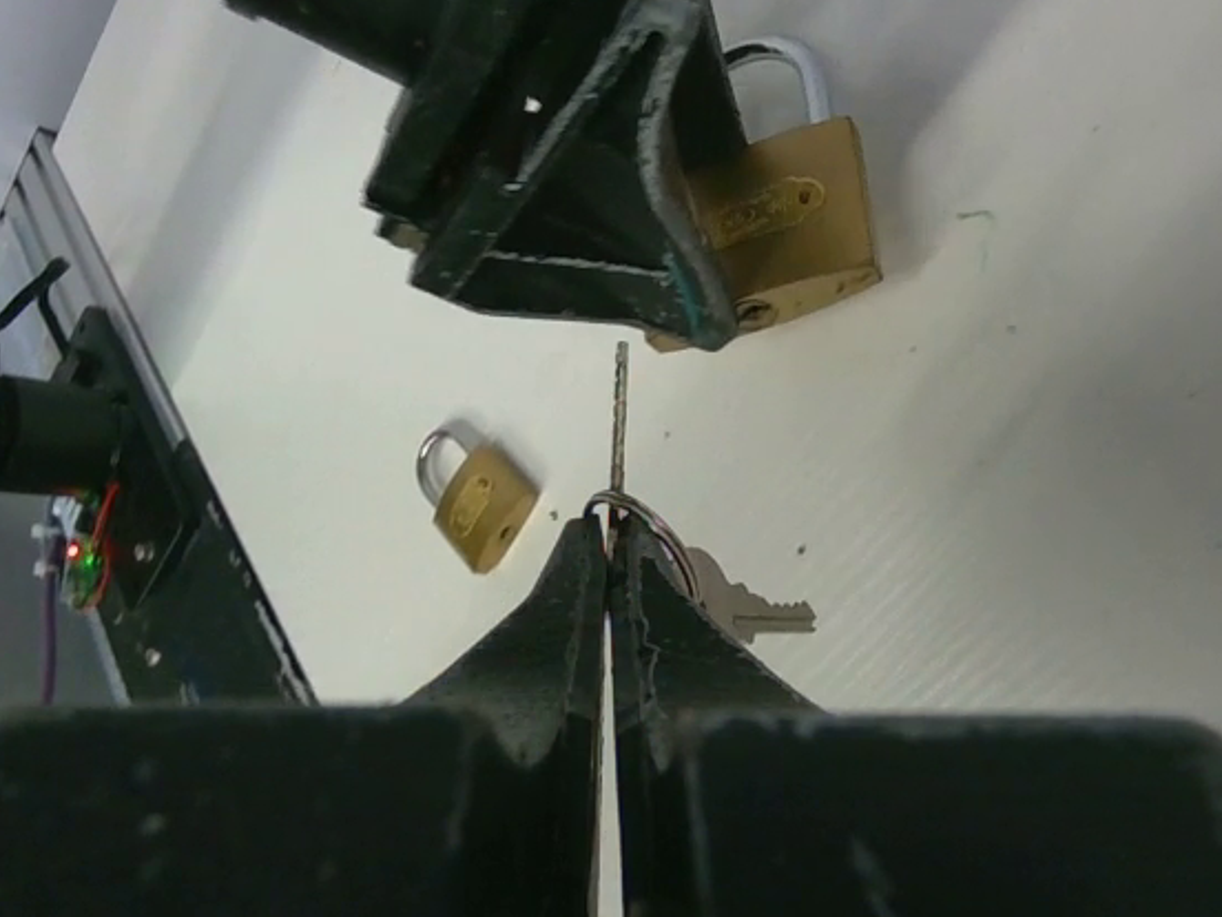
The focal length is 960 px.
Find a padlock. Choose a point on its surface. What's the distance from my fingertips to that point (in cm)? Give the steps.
Where the fingertips would meet: pixel (609, 534), depth ≈ 15.0 cm
Padlock: pixel (483, 501), depth ≈ 34.5 cm
Forward = object depth - fingertip depth = 34.5 - 15.0 = 19.5 cm
Right of the fingertips ≈ -4.7 cm
Down from the fingertips ≈ 1.0 cm
Distance = √(forward² + right² + down²) = √(19.5² + (-4.7)² + 1.0²) = 20.1 cm
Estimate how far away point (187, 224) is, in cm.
54.1
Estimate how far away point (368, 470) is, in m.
0.41
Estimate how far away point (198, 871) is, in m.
0.03
